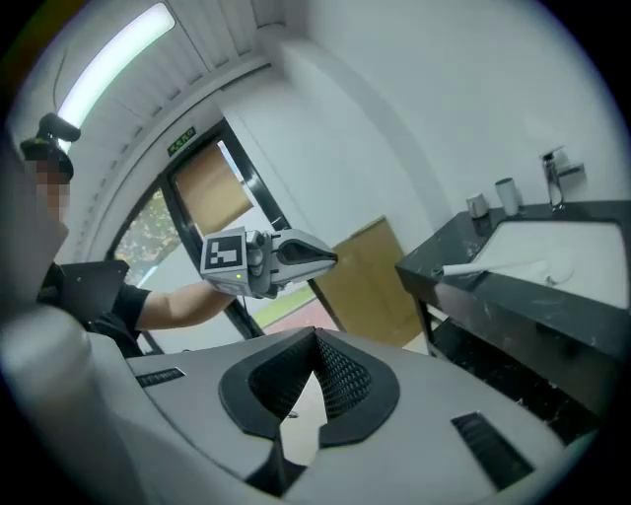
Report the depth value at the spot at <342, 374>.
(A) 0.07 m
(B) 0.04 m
(A) 0.07 m
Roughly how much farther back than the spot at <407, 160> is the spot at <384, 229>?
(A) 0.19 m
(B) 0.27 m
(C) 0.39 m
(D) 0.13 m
(C) 0.39 m
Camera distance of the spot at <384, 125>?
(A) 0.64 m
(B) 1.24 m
(A) 0.64 m
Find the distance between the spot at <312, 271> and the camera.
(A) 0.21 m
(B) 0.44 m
(A) 0.21 m
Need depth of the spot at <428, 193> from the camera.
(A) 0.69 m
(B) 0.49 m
(A) 0.69 m
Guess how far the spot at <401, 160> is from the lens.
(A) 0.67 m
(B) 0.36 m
(A) 0.67 m
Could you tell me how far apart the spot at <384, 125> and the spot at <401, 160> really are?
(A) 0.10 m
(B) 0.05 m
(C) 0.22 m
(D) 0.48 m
(C) 0.22 m
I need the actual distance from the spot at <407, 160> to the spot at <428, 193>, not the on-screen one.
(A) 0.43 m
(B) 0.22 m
(B) 0.22 m
